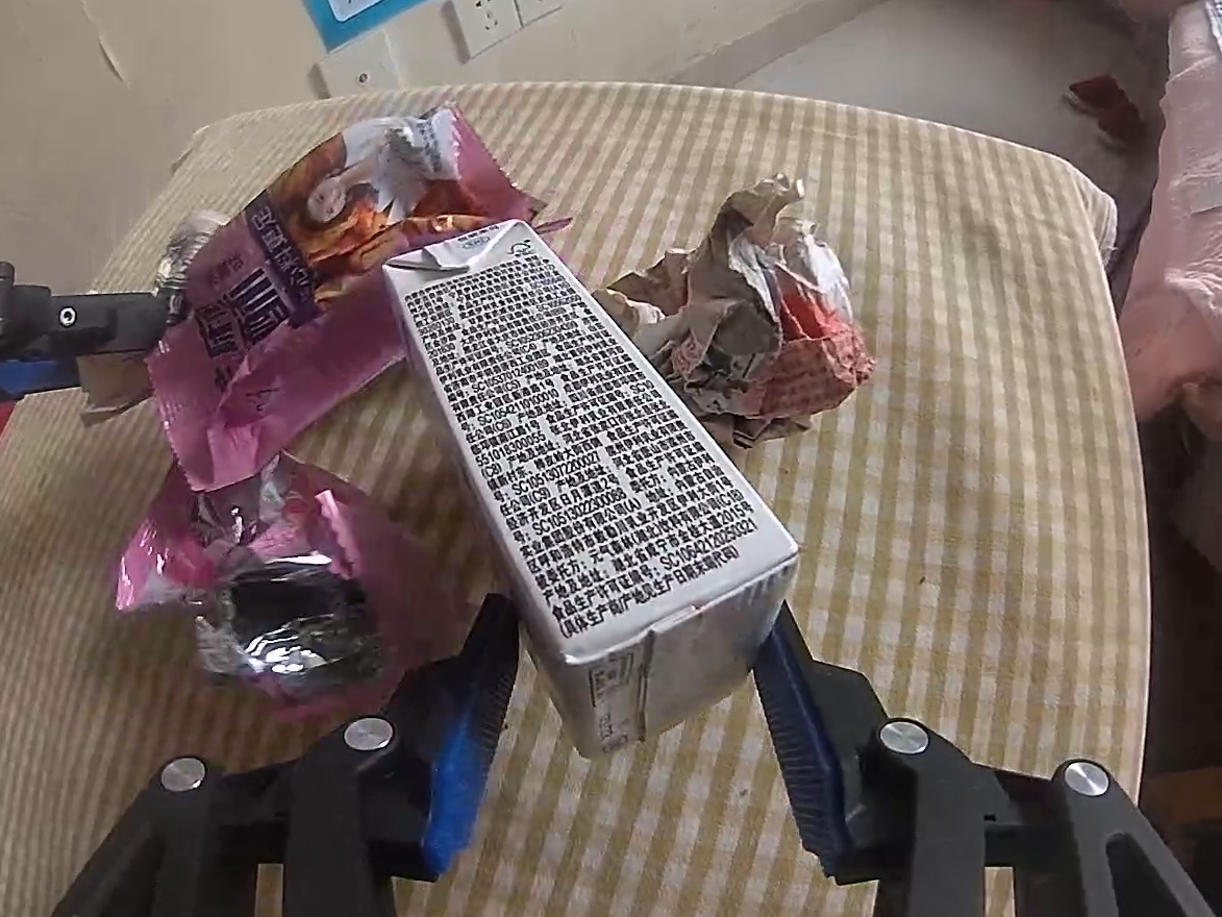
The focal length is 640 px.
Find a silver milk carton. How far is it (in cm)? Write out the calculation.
Location: (578, 462)
Edge pixels: (482, 517), (703, 427)
Size in pixels = √((703 - 482)² + (517 - 427)²) = 239 px
Physical size ≈ 3.7 cm
Depth = focal length × physical size / size in pixels = 640 × 3.7 / 239 = 9.9 cm
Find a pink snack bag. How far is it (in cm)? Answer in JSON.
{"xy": [320, 289], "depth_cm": 14.4}
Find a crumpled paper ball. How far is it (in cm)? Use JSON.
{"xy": [756, 328], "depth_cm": 14.5}
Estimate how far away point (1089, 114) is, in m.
0.98
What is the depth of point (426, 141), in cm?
14.4
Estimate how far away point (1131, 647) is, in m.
0.14
